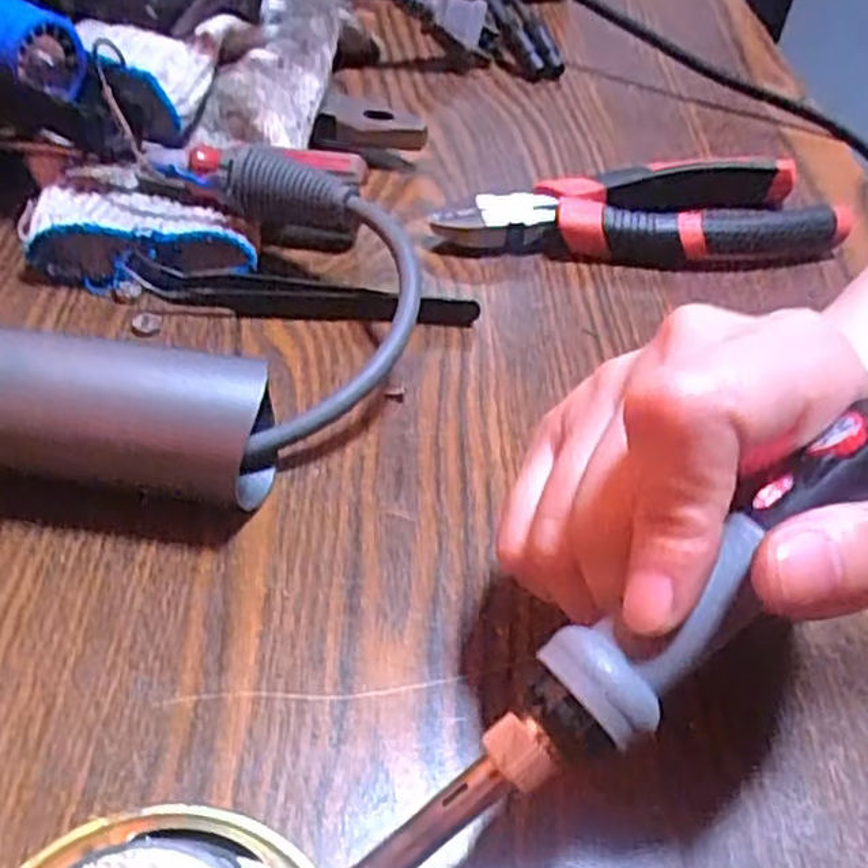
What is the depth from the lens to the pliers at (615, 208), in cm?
34.9
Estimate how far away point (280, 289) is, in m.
0.297
